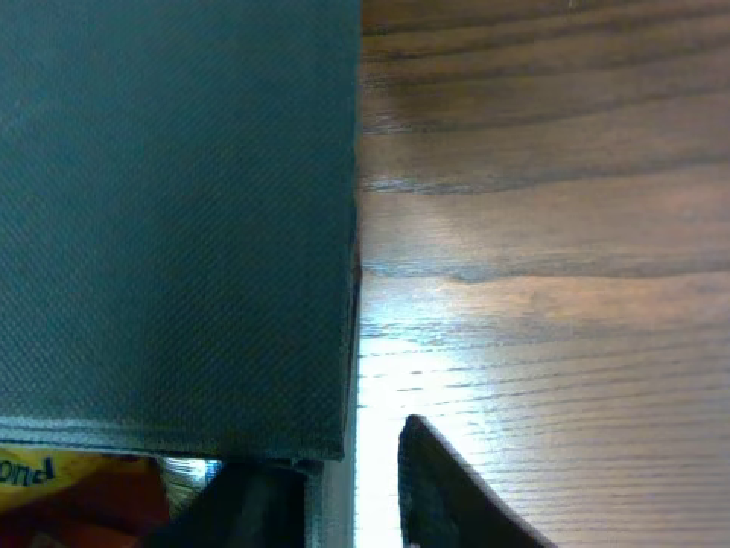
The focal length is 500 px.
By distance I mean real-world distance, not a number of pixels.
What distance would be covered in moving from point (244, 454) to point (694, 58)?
5.43 inches

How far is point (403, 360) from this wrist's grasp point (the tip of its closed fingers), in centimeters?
6.3

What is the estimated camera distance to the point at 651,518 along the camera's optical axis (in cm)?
17.3

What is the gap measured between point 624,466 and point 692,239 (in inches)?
3.03

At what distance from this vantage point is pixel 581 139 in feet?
0.43

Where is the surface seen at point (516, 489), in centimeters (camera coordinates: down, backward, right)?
(7.3, -17.0, 5.1)

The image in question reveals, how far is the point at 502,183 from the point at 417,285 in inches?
1.46

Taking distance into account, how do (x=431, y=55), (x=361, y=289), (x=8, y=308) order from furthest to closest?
(x=361, y=289) > (x=431, y=55) > (x=8, y=308)

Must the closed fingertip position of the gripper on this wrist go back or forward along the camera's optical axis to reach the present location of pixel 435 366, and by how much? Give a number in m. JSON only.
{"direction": "forward", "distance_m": 0.061}

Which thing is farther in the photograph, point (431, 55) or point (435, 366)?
point (435, 366)

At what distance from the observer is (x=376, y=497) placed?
0.17m

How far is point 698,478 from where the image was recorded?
167mm

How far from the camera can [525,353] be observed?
0.15 meters

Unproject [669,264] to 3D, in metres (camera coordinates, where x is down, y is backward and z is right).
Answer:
(-0.003, -0.143, 0.085)

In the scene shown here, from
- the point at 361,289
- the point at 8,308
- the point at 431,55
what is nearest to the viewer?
the point at 8,308

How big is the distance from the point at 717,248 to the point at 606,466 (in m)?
0.08

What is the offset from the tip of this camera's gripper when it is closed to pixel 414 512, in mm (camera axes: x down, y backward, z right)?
(4, 14, 14)

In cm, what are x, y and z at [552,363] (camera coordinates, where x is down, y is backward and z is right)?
(2.7, -15.4, 5.7)

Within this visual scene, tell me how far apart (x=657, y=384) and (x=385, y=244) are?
9.5 cm

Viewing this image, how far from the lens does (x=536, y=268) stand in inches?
5.69

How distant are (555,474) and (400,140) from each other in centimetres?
12.1

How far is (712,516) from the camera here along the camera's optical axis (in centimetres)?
17.2

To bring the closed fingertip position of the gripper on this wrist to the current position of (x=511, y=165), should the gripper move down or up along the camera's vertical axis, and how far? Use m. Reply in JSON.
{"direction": "up", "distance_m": 0.064}

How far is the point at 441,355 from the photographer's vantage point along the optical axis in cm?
15.4

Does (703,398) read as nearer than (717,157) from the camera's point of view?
No

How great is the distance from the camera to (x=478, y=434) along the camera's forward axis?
0.537 feet

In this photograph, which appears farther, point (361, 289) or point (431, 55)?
point (361, 289)
